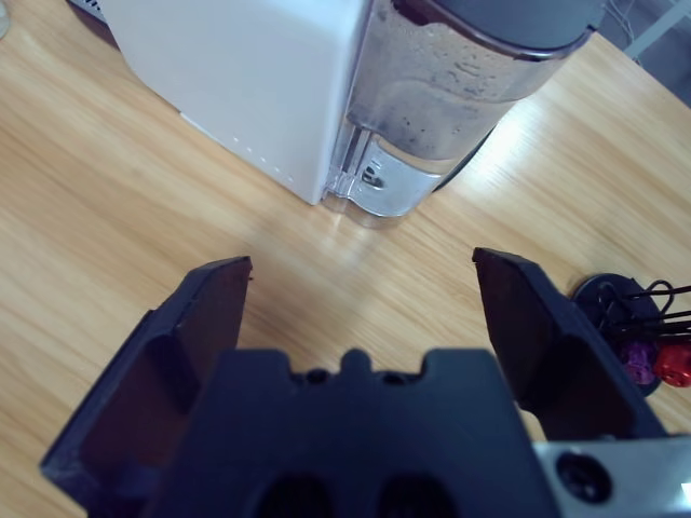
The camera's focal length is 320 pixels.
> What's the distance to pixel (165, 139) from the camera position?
Approx. 242 mm
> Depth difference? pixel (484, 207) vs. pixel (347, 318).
Approx. 50 mm
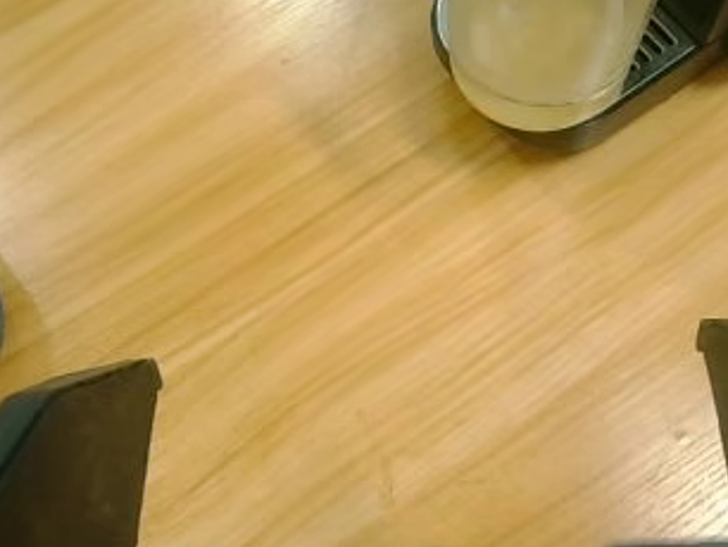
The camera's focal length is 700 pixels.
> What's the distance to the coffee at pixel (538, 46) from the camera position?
Approx. 227 mm
